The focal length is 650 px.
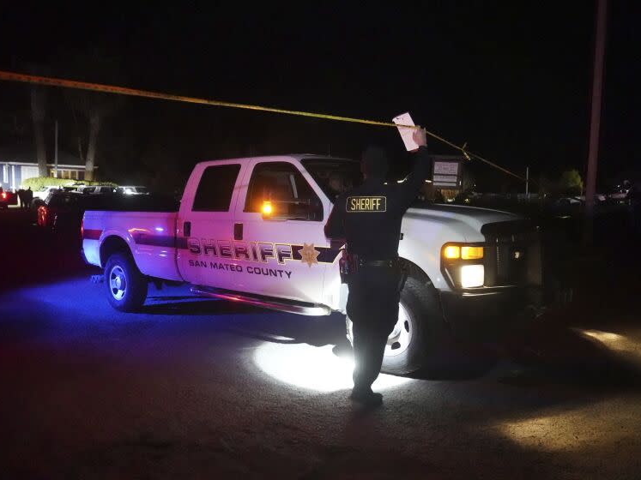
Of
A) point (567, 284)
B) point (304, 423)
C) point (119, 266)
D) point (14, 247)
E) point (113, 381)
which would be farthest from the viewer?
point (14, 247)

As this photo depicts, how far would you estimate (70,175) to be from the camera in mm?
62387

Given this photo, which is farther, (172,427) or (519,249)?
(519,249)

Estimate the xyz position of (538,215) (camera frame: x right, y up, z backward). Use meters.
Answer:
(6.57, 0.74, -19.31)

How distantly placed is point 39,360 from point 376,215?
3.60 metres

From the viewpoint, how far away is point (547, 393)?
16.6 ft

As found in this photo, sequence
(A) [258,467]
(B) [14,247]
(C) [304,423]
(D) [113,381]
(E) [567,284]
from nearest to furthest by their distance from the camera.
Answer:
1. (A) [258,467]
2. (C) [304,423]
3. (D) [113,381]
4. (E) [567,284]
5. (B) [14,247]

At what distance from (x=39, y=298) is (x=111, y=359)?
3.93 meters

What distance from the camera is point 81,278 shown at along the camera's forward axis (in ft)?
38.2

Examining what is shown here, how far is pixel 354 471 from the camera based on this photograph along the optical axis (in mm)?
3737

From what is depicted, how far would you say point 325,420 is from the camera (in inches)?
179

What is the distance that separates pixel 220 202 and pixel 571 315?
4.65 metres

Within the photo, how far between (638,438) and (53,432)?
12.7 ft

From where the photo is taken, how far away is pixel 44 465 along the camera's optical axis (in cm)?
385

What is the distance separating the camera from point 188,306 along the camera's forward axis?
29.4 ft

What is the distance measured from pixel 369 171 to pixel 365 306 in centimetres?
100

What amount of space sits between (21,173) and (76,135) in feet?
43.5

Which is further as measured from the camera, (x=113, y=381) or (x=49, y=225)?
(x=49, y=225)

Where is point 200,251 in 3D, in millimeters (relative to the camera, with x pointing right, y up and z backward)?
(-1341, -129, -7240)

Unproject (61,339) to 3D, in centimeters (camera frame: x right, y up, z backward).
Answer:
(-275, -106, -691)

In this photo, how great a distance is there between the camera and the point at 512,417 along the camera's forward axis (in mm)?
4579

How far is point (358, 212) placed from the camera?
4.74 m

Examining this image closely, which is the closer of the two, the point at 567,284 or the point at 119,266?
the point at 119,266
